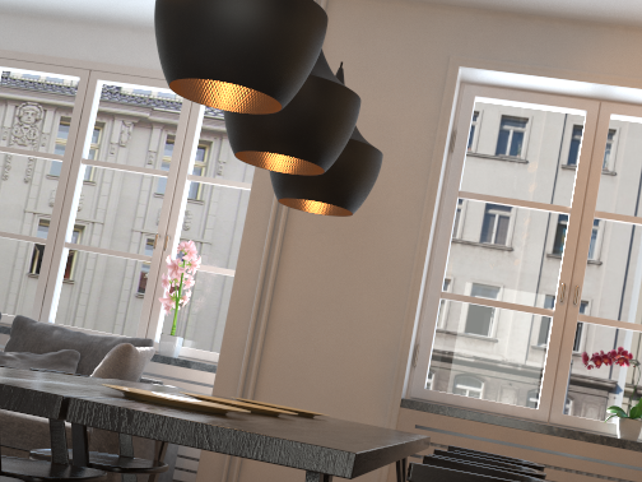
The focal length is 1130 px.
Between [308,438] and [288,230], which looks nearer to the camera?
[308,438]

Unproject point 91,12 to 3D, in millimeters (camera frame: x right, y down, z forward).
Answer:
(-1410, -1399, 6911)

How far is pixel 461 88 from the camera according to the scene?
594cm

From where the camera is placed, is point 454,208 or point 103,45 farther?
point 103,45

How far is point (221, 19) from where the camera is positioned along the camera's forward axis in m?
2.49

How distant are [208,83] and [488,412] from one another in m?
3.29

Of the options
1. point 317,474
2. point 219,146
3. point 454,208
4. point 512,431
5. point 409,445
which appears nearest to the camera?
point 317,474

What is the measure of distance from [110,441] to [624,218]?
9.06 ft

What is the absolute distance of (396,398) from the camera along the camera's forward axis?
5.48 meters

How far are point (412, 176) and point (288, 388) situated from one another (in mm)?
1221

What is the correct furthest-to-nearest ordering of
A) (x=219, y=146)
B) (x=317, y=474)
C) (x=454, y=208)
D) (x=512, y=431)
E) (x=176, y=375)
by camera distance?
(x=219, y=146) > (x=176, y=375) > (x=454, y=208) > (x=512, y=431) > (x=317, y=474)

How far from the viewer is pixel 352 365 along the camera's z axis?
5.55 m

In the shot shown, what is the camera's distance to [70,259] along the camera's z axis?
63178mm

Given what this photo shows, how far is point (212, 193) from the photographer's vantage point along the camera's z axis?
205 feet

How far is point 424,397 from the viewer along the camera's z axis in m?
5.70

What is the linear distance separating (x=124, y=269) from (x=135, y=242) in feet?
5.33

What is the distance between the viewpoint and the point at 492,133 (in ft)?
190

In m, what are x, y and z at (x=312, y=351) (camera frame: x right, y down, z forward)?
(-0.04, 0.55, 5.59)

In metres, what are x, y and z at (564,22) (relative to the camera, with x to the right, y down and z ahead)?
(1.20, -1.08, 5.66)

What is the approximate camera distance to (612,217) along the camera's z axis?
572 cm

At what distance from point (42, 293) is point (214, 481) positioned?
6.39 feet

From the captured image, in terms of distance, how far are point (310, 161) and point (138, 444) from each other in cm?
252
